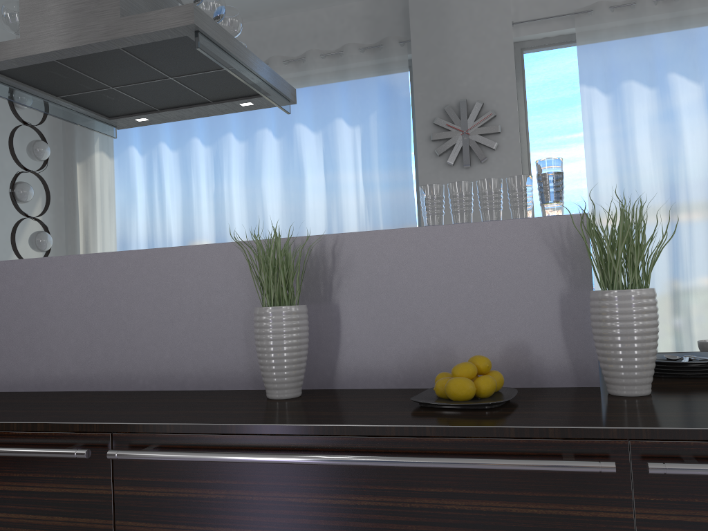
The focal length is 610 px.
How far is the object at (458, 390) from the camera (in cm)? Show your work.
Opposite edges: (444, 388), (476, 388)
Actual size ≈ 7.1 cm
Size in the image = 476 - 444 = 32 px
Distance = focal length · actual size / size in the image = 610 · 7.1 / 32 = 135.3 cm
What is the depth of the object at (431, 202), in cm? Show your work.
Opposite edges: (431, 184), (435, 225)
Actual size ≈ 11.8 cm
Size in the image = √((435 - 431)² + (225 - 184)²) = 41 px
Distance = focal length · actual size / size in the image = 610 · 11.8 / 41 = 175.6 cm
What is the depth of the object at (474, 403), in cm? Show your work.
Opposite edges: (411, 399), (513, 397)
Actual size ≈ 24.2 cm
Size in the image = √((513 - 411)² + (399 - 397)²) = 102 px
Distance = focal length · actual size / size in the image = 610 · 24.2 / 102 = 144.7 cm
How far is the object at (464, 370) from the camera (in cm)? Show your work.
Opposite edges: (451, 371), (477, 371)
Actual size ≈ 6.1 cm
Size in the image = 477 - 451 = 26 px
Distance = focal length · actual size / size in the image = 610 · 6.1 / 26 = 143.1 cm
